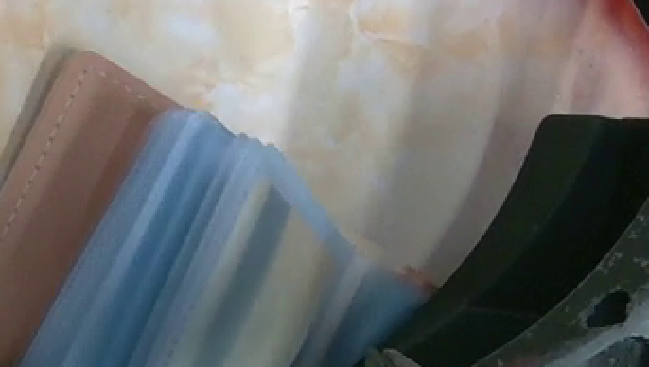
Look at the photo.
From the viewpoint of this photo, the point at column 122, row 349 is 15.2 centimeters away.
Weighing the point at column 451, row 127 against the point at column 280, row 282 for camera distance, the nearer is the point at column 280, row 282.
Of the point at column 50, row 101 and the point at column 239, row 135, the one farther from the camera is the point at column 239, row 135.
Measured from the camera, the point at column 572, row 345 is 16.1 centimeters away.
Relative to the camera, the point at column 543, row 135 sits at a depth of 21.4 centimeters.
